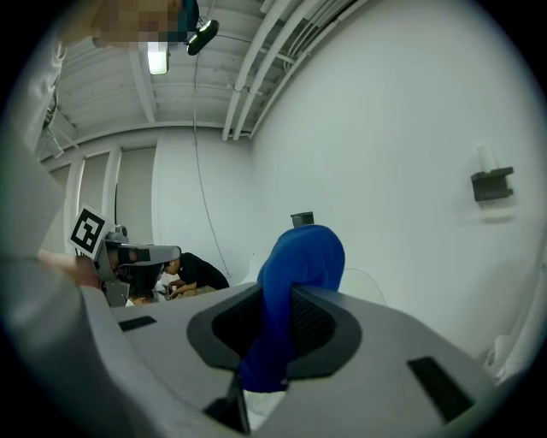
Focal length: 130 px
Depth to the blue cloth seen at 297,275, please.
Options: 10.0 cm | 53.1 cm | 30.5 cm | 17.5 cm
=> 10.0 cm
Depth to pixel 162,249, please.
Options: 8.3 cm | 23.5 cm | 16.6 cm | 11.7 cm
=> 16.6 cm
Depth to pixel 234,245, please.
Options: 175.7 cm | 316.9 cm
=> 175.7 cm
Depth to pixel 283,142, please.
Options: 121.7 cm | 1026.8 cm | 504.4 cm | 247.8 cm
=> 121.7 cm
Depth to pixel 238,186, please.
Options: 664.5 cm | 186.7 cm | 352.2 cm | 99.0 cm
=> 186.7 cm
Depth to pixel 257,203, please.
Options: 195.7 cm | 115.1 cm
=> 195.7 cm
